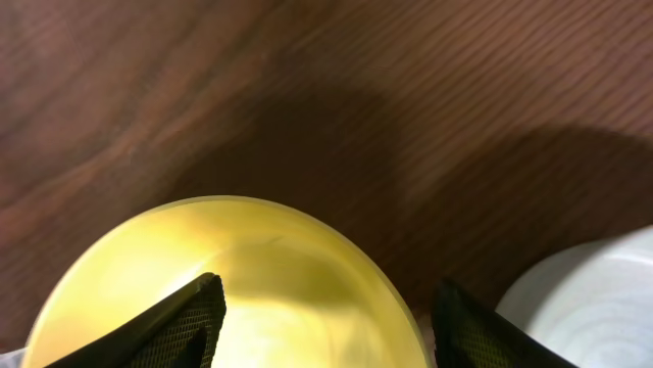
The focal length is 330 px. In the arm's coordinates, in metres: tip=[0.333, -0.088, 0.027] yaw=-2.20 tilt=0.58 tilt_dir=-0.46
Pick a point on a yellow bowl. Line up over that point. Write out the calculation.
Yellow bowl: pixel (318, 315)
Spot straight below the gripper: (333, 284)
Error right in the image ≈ -0.006 m
Error up in the image ≈ -0.012 m
Image right, in the arm's axes = (cos(yaw), sin(yaw)) = (cos(-2.20), sin(-2.20)) = (-0.589, -0.808)
Image up, in the arm's axes = (-sin(yaw), cos(yaw)) = (0.808, -0.589)
Move = error right × image right + error up × image up = -0.006 × (-0.589, -0.808) + (-0.012) × (0.808, -0.589) = (-0.006, 0.012) m
Goal = tip + move = (0.333, -0.088) + (-0.006, 0.012) = (0.327, -0.076) m
Distance to move = √((-0.006)² + 0.012²) = 0.013 m
Lined up before moving (within 0.02 m)? 0.013 < 0.02, so yes
